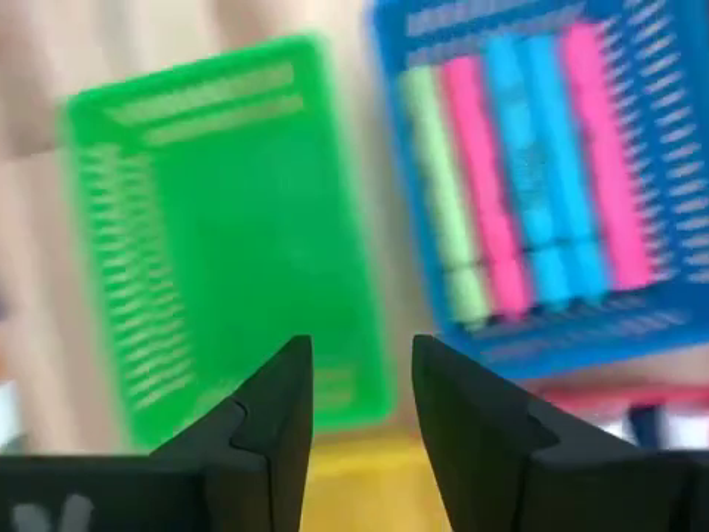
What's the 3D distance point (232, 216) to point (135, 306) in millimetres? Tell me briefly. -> Straight line: 65 millimetres.
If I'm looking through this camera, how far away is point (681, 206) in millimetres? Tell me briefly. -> About 204 millimetres.
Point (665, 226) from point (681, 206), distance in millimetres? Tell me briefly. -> Close to 11 millimetres.
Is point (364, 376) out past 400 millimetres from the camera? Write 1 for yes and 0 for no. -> 0
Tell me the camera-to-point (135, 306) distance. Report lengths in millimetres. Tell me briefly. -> It's 212 millimetres away.
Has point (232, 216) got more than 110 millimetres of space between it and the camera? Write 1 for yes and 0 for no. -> 1
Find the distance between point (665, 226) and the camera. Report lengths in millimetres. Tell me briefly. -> Estimated at 211 millimetres.
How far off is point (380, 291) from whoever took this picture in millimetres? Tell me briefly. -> That's 242 millimetres.
